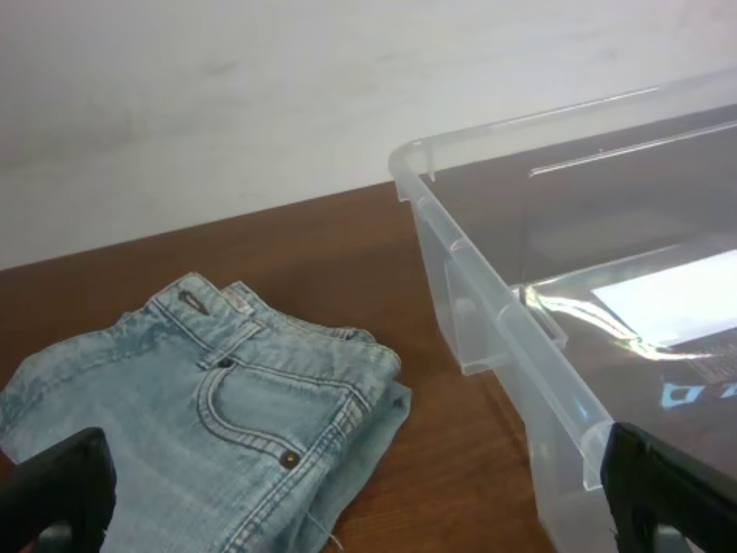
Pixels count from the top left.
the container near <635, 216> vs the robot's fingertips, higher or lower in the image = higher
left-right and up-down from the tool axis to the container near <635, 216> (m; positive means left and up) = (-0.211, -0.059)
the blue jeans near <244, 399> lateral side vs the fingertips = left
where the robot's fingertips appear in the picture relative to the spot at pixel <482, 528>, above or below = above
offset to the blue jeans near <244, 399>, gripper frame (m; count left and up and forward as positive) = (0.071, -0.129, 0.168)
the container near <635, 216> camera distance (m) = 0.391
